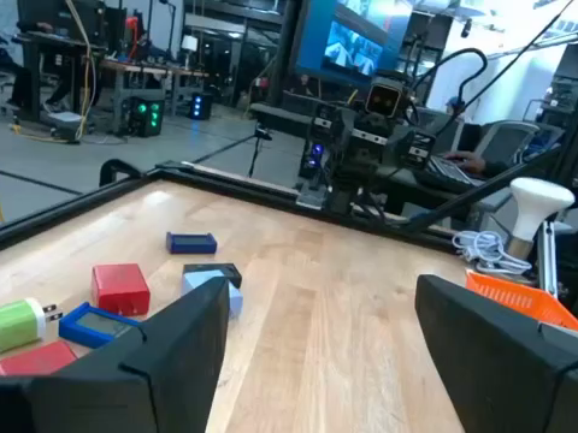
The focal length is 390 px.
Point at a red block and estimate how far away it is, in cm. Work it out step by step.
Position in the image: (119, 288)
Opposite edges: (93, 289), (148, 289)
Size in pixels = 148 − 93 = 55 px
Actual size ≈ 5.1 cm
Distance = focal length × actual size ÷ size in pixels = 390 × 5.1 ÷ 55 = 36.2 cm
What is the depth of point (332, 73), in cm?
123.7
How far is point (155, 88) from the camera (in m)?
4.533
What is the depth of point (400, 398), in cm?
34.7
